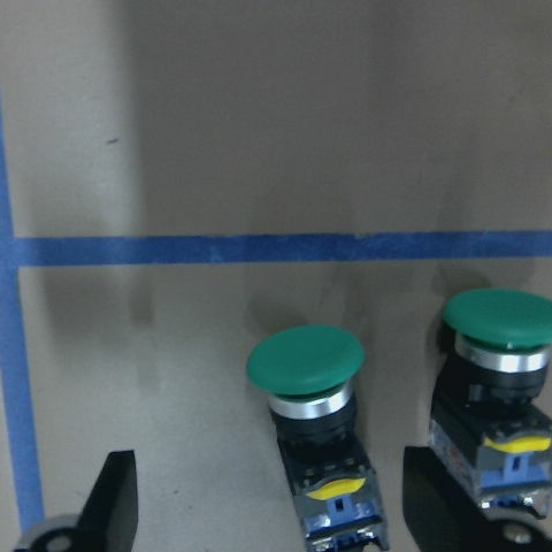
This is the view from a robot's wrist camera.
To aim the arm at the green-capped button near column 305, row 359, jog it 0.013 m to the right and 0.030 m up.
In the gripper's forward direction, the gap from the tips to the green-capped button near column 305, row 359 measures 0.016 m.
